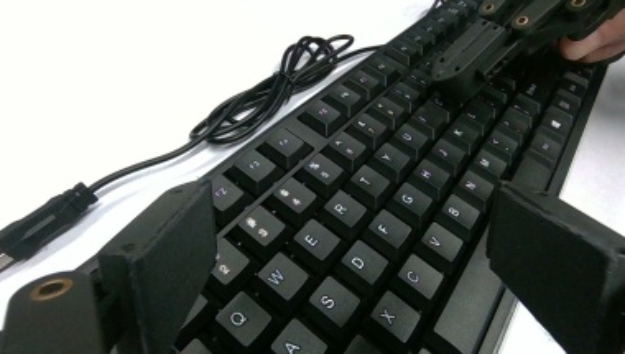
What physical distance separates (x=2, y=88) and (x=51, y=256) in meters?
0.118

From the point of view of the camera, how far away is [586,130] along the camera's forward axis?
229 millimetres

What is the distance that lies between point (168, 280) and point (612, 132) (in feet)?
0.930

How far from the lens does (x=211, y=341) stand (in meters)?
0.114

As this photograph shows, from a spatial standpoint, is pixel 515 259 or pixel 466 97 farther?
pixel 466 97

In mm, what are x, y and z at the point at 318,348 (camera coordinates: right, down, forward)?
(2, 54, 112)

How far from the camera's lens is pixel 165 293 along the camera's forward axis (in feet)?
0.226

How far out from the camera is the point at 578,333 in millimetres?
66

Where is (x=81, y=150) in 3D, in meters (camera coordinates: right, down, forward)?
(-0.113, -0.013, 0.176)

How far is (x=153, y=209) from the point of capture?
0.076m

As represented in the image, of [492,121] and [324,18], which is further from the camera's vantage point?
[324,18]

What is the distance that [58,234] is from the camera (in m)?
0.147

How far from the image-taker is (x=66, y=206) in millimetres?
145

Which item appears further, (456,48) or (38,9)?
(38,9)

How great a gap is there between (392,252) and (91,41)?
0.756 ft

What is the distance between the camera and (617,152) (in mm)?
219

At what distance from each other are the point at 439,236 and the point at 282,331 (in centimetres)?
7.2
